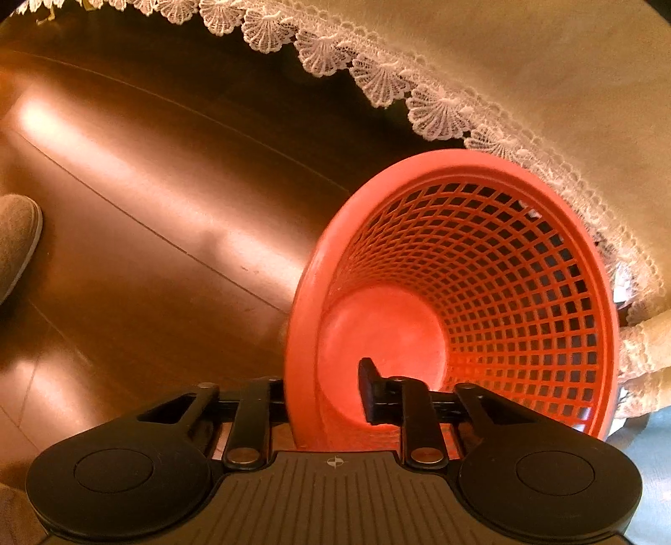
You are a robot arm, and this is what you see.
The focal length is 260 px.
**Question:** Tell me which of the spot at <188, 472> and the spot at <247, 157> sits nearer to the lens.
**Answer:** spot at <188, 472>

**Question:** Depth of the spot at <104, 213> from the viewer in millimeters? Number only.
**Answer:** 175

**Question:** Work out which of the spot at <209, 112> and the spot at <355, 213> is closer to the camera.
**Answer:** spot at <355, 213>

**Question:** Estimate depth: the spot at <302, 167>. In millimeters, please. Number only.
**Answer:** 218

